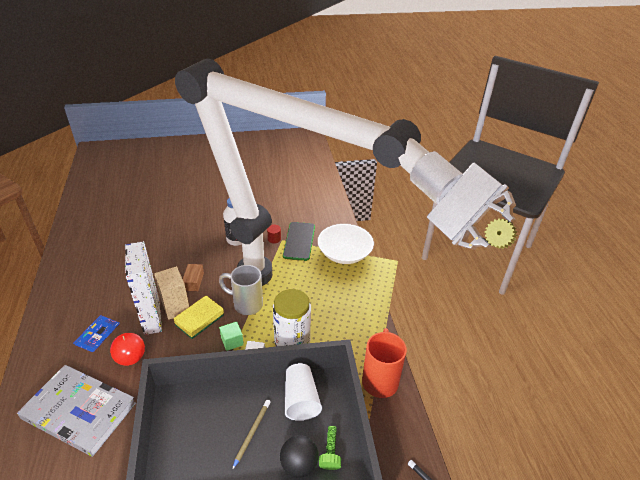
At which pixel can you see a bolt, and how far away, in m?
[330,455], 0.883 m

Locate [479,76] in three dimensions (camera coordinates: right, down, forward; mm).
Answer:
(1249, -1280, 4052)

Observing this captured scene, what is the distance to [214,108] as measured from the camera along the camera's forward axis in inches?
39.10

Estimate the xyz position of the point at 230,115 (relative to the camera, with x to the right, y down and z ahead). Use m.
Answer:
(-0.300, -0.418, 1.736)

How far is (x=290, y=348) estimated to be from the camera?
39.71 inches

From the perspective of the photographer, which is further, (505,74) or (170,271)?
(505,74)

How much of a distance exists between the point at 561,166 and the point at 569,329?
2.272 feet

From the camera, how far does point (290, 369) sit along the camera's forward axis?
0.994 metres

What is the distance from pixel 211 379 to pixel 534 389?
1.391 metres

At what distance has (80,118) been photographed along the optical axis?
165.1cm

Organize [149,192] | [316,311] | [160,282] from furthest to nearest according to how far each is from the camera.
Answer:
[149,192]
[316,311]
[160,282]

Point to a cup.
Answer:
(300, 392)

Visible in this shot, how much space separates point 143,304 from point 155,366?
0.141 m

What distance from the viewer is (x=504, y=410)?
6.128 feet

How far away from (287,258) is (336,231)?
0.151m

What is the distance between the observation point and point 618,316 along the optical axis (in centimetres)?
222.1

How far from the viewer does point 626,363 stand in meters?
2.038

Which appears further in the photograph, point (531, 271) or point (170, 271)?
point (531, 271)

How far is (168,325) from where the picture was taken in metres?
1.139
